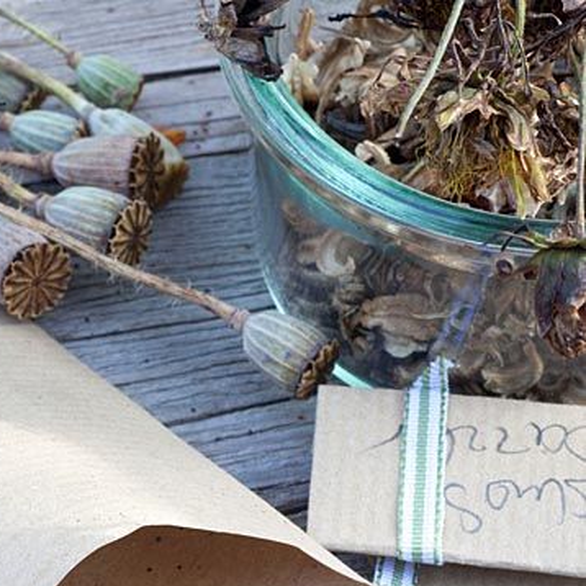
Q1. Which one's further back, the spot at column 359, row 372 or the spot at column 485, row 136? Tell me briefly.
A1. It would be the spot at column 359, row 372.

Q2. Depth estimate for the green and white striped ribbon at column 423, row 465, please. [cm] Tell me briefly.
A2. Depth: 44.9 centimeters.

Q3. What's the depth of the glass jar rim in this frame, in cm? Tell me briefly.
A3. Maybe 42.9 centimeters.

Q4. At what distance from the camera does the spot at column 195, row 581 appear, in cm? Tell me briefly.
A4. I'd estimate 45.3 centimeters.

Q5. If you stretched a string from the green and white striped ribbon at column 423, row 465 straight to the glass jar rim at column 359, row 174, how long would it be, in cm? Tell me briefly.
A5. It's about 5.4 centimeters.

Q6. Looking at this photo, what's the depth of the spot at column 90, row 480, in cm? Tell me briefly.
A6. That's 41.8 centimeters.

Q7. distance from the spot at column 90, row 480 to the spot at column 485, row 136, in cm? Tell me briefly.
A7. I get 8.5 centimeters.

